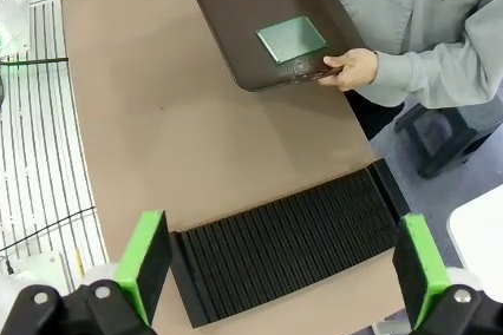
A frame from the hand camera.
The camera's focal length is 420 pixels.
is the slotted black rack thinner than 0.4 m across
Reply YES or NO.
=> YES.
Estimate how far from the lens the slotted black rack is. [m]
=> 0.736
